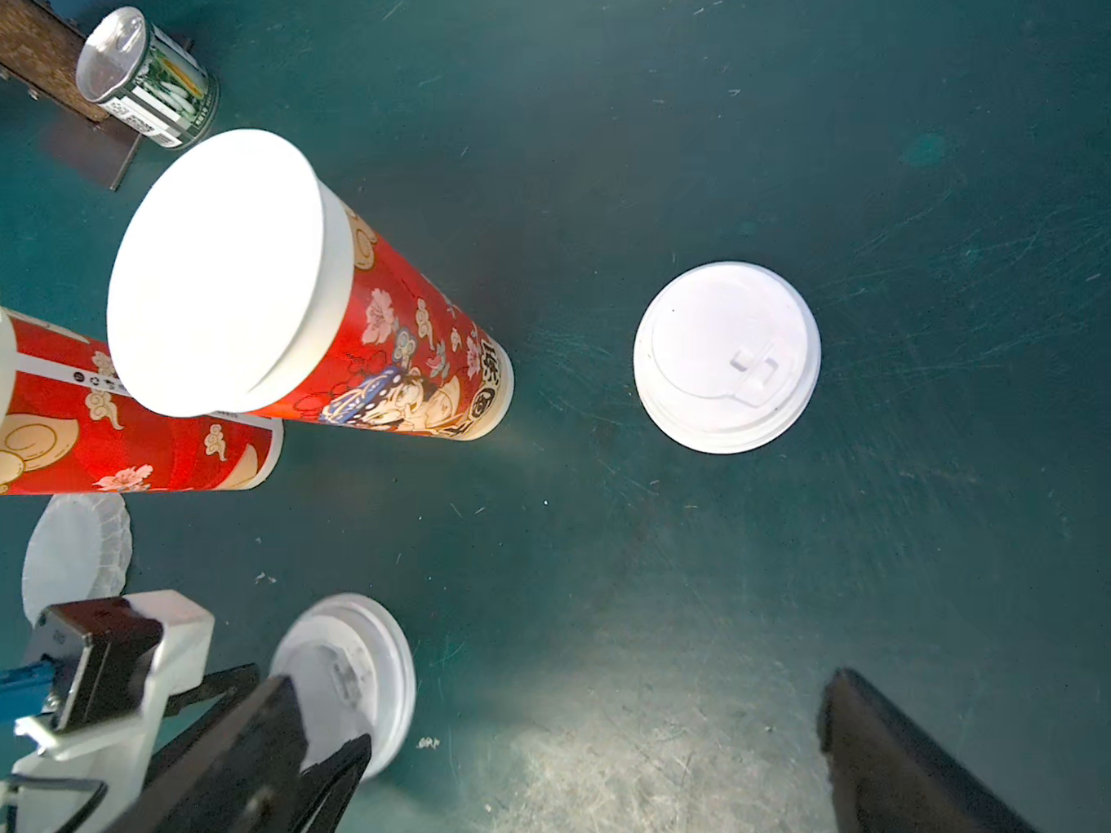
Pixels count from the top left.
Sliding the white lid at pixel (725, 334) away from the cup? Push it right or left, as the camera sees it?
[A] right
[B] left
A
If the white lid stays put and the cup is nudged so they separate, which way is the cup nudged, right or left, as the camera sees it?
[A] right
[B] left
B
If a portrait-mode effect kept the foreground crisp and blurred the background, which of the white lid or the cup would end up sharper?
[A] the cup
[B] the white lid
A
